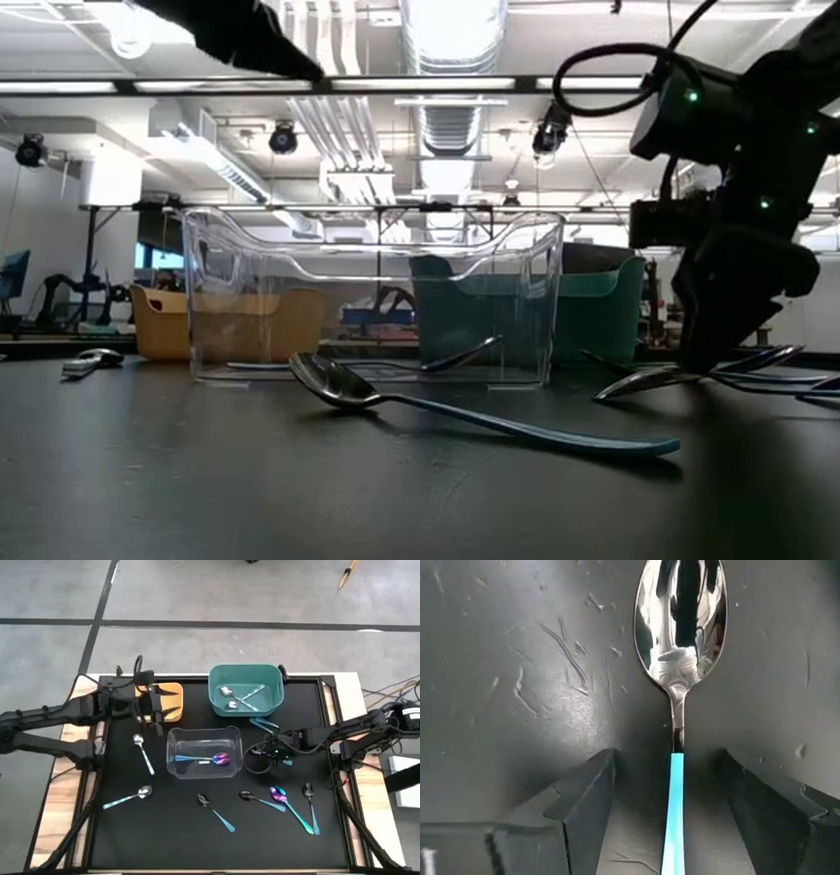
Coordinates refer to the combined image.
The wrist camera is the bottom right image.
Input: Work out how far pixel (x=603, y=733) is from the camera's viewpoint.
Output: Depth: 11.1 cm.
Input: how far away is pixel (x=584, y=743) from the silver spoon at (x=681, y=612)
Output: approx 6.0 cm
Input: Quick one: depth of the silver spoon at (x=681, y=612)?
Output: 10.2 cm.
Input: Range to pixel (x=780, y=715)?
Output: Depth: 11.0 cm.
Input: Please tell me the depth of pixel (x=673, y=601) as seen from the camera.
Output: Somewhere near 10.2 cm.
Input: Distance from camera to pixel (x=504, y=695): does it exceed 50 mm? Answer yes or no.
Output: yes
